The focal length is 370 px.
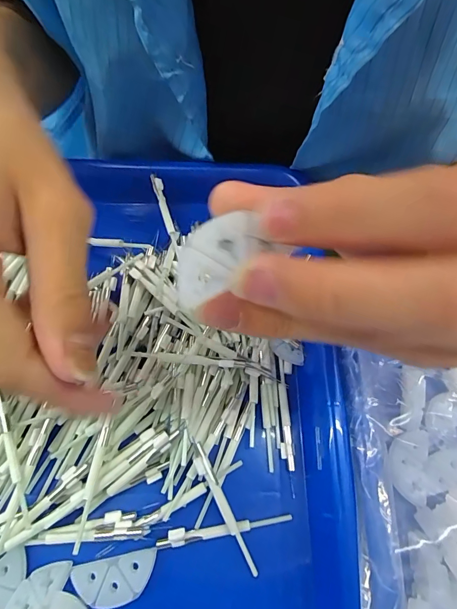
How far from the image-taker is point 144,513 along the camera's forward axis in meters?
0.20

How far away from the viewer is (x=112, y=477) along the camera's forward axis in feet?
0.64

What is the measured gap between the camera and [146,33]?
17.5 centimetres

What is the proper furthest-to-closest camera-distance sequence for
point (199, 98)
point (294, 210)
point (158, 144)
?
point (158, 144) > point (199, 98) > point (294, 210)

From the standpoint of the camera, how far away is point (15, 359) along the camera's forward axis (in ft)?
0.41

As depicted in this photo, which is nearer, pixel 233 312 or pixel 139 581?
pixel 233 312

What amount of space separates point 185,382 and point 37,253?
108mm

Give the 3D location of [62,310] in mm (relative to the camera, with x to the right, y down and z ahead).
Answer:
(-57, 2, 130)

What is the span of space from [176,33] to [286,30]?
0.10 metres

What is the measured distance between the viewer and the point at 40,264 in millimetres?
132

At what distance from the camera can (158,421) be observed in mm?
210

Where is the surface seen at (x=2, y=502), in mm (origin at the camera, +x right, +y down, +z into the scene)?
(-116, 102, 195)

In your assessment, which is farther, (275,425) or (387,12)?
(275,425)

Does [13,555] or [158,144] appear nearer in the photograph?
[13,555]

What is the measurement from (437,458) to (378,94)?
196mm

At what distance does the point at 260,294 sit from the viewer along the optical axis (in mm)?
101

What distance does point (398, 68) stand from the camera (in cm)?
16.4

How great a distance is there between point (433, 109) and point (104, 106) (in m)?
0.18

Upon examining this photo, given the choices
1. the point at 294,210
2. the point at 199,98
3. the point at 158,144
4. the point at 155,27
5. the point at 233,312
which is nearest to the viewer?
the point at 294,210

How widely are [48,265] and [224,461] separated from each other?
0.14 metres

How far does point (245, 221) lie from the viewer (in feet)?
0.34

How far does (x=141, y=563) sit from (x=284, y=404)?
10.7 cm

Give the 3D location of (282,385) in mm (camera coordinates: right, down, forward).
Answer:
(33, 49, 224)
